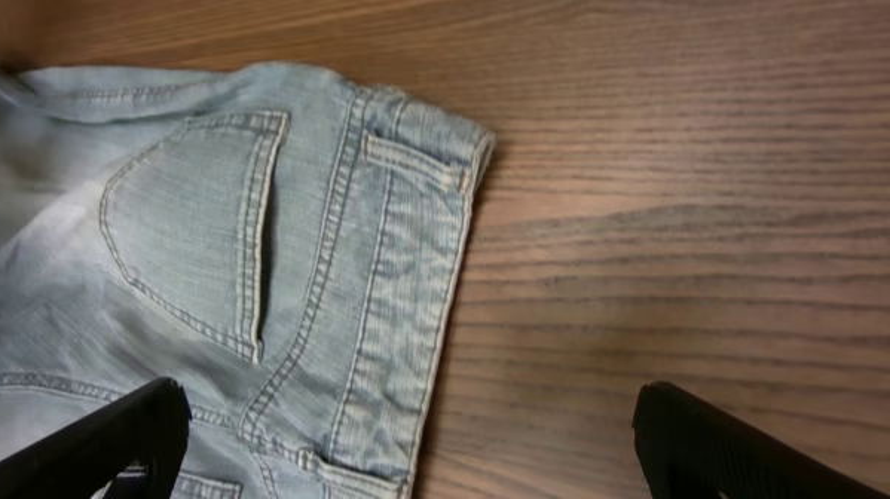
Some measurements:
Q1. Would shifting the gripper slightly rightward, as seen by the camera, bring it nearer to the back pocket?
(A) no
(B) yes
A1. A

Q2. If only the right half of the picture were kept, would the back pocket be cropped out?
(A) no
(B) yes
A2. B

